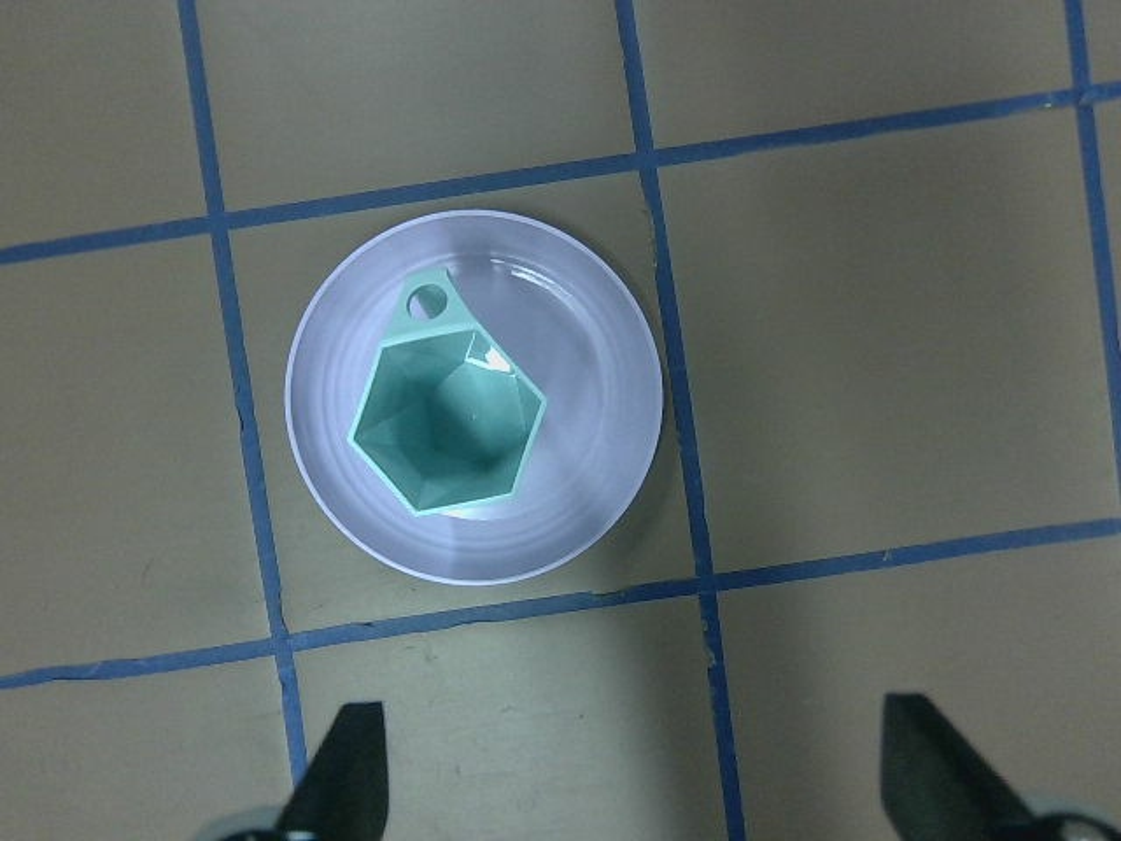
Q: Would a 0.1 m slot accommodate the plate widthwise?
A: no
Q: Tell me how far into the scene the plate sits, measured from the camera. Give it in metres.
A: 0.447
